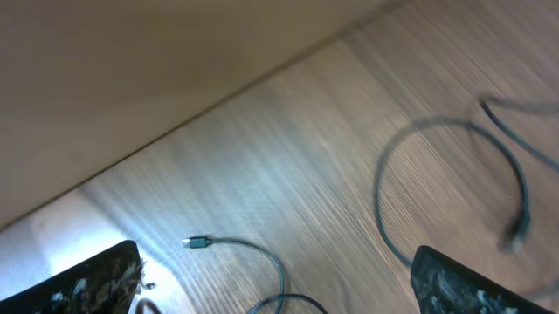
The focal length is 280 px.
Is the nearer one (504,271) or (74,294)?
(74,294)

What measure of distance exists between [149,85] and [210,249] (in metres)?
0.155

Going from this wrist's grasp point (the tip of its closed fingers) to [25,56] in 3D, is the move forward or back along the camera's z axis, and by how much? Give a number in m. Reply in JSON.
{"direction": "forward", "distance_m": 0.055}

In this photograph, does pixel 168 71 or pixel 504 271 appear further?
pixel 504 271

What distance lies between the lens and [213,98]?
0.936 ft

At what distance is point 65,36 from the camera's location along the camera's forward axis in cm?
15.2

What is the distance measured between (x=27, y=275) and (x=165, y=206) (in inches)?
5.53

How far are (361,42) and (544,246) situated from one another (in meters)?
0.270

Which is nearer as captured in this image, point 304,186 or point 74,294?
point 74,294

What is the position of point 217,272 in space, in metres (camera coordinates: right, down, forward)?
(-0.059, 0.107, 0.262)

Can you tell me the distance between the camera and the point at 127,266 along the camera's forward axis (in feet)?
0.285

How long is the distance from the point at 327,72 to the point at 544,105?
0.232 m

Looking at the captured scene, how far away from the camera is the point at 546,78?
30.3cm

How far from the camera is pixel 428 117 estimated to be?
0.294 metres

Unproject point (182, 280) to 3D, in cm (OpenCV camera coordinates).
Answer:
(-9.1, 11.3, 26.1)

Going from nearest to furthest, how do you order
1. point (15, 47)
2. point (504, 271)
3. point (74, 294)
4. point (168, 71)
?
point (74, 294) → point (15, 47) → point (168, 71) → point (504, 271)

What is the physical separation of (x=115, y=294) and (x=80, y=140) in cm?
19.3

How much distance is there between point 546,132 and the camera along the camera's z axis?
0.290 m

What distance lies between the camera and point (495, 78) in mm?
304

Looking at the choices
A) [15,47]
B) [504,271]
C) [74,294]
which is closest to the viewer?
[74,294]

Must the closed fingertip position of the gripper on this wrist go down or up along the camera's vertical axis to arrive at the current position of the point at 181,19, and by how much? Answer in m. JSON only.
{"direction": "up", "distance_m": 0.125}

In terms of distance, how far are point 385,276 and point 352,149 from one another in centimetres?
12.4

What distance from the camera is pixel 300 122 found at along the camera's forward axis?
11.56 inches

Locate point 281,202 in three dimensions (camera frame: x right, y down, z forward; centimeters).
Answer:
(0.2, 4.4, 27.5)

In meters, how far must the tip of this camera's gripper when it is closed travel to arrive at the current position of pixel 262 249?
0.180

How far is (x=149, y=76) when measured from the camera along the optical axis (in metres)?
0.212

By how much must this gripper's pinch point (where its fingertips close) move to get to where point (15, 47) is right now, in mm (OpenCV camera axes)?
(-135, -90, 49)
